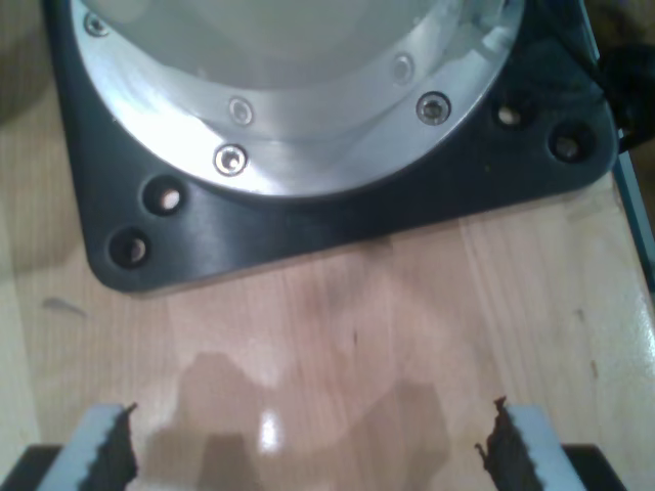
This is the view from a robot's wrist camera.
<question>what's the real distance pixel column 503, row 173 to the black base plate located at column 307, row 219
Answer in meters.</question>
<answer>0.053</answer>
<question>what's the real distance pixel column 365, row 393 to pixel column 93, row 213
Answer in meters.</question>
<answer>0.090</answer>
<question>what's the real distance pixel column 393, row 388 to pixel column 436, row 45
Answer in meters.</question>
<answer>0.088</answer>
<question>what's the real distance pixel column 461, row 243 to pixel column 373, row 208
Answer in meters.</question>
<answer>0.026</answer>
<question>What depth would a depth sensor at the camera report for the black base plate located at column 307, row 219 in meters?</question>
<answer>0.168</answer>
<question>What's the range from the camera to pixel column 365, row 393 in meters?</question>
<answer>0.167</answer>
